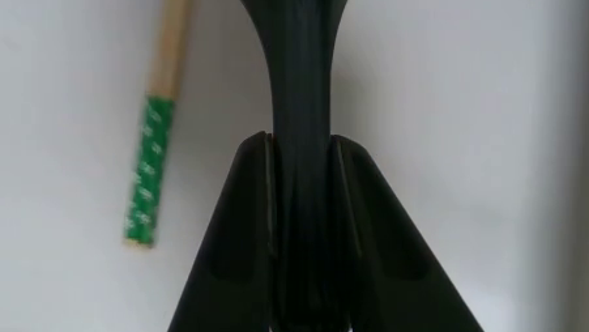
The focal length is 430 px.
how far away is pixel x=469, y=251 from the camera in this shot
Report lengths in centimeters. Reply in plain English.

From the viewpoint of this photo, pixel x=469, y=251 is 21.5 cm away.

Does pixel x=464, y=145 lie beyond 50 cm of the camera? (Y/N)

N

Give me the range from the camera to pixel x=127, y=12. Report lengths in centimeters. Reply in plain English.

The distance from the camera to pixel x=127, y=12 is 21.8 cm.

